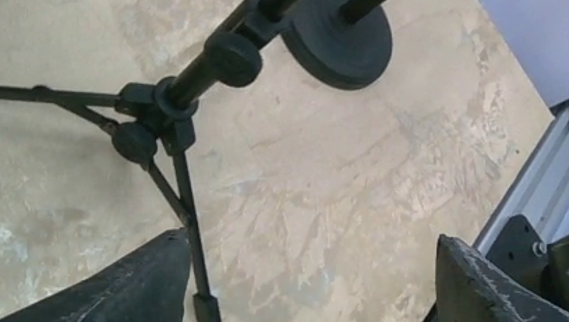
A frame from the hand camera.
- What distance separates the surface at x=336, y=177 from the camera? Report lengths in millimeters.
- 434 millimeters
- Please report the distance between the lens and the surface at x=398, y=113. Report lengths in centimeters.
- 49.6 centimeters
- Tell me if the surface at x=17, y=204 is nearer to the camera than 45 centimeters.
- yes
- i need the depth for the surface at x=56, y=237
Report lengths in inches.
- 12.5 inches
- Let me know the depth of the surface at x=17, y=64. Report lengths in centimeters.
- 33.5 centimeters
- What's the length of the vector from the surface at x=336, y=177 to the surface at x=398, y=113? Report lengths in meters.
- 0.099 meters
